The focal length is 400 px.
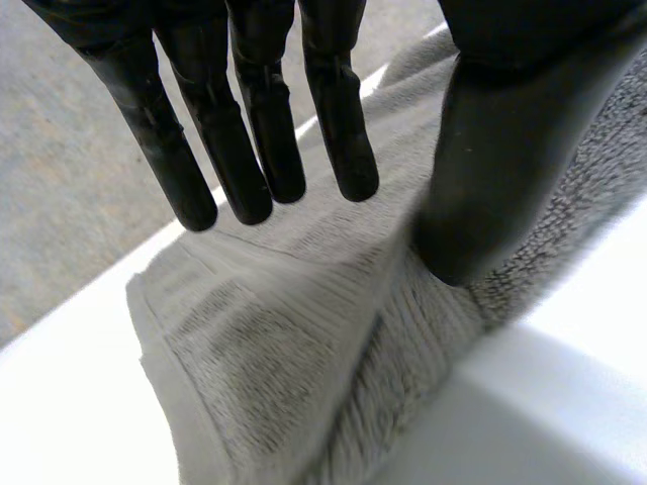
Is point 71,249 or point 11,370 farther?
point 71,249

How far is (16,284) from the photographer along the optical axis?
21.31 inches

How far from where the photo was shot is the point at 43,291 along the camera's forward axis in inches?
21.95

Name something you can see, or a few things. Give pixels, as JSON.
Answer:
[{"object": "towel", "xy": [283, 343]}]

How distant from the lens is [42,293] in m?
0.557

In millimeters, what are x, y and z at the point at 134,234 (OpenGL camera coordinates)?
(-287, 17, -599)

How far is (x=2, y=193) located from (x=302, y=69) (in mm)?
477

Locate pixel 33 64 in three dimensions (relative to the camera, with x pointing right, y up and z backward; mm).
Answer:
(-376, 235, -509)

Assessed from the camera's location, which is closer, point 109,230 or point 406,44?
point 109,230

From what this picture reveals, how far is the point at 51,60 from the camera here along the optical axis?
516 millimetres

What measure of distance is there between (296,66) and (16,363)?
1.890 feet

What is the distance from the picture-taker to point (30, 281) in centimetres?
54.8

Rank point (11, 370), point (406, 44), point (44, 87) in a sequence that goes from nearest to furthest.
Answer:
point (11, 370), point (44, 87), point (406, 44)

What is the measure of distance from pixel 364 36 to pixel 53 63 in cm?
49.1

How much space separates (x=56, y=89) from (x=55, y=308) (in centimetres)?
30.4

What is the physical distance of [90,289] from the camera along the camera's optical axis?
54.6cm

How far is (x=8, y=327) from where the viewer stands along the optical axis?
0.546 m

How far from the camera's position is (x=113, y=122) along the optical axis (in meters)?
0.561
